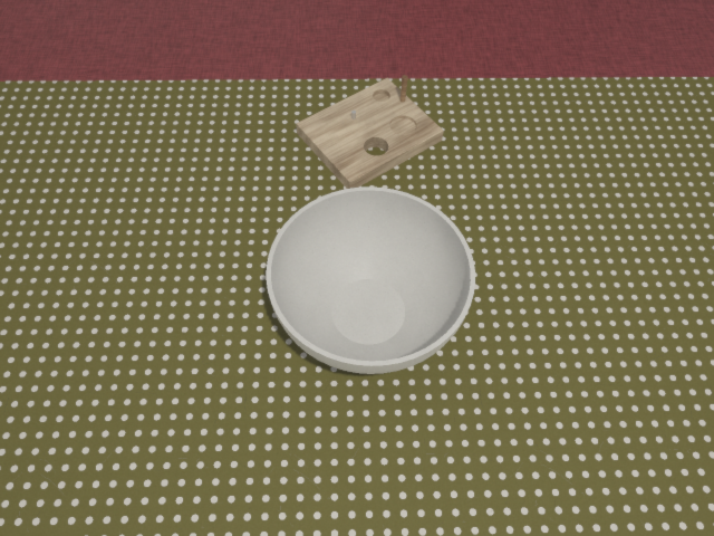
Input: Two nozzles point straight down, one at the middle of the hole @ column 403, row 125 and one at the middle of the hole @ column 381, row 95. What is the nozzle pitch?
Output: approx. 6.3 cm
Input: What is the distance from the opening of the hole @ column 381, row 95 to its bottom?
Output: approx. 0.8 cm
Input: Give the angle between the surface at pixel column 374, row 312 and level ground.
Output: approx. 0°
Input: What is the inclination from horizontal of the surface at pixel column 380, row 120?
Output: approx. 0°
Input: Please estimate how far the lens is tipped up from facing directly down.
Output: approx. 32°
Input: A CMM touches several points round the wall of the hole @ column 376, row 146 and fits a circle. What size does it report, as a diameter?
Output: approx. 3.3 cm
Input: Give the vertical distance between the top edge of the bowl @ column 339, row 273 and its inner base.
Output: approx. 9.2 cm
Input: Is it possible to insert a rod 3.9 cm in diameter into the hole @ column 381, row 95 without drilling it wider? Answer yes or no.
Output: no
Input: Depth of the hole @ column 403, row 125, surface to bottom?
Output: approx. 0.5 cm
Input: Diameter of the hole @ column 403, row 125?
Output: approx. 3.6 cm
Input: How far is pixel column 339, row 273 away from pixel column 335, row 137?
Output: approx. 20.6 cm
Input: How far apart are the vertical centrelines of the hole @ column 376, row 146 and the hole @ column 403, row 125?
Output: approx. 5.4 cm
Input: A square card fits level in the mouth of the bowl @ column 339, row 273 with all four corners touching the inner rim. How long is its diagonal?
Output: approx. 20.3 cm
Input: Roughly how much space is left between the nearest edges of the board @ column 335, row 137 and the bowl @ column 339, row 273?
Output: approx. 8.6 cm
